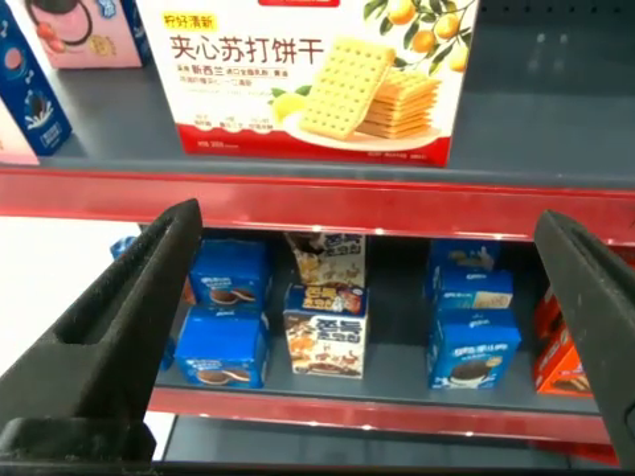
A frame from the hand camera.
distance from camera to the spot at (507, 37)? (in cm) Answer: 47.7 cm
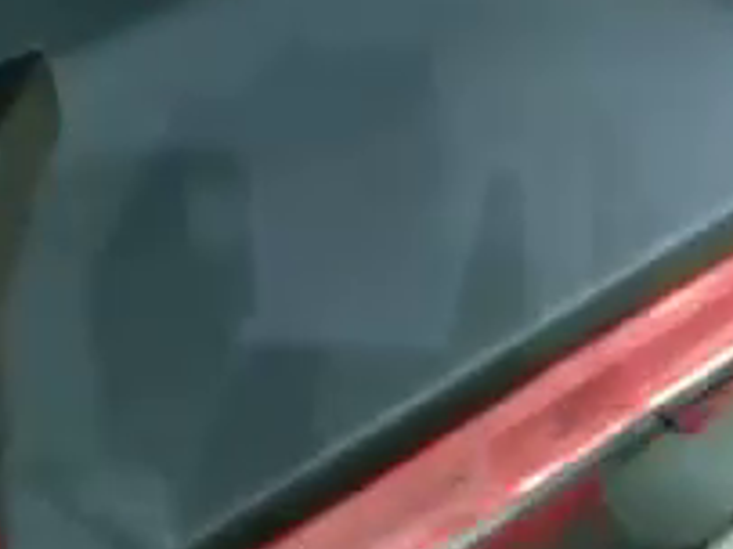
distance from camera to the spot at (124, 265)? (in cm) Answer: 29.7 cm
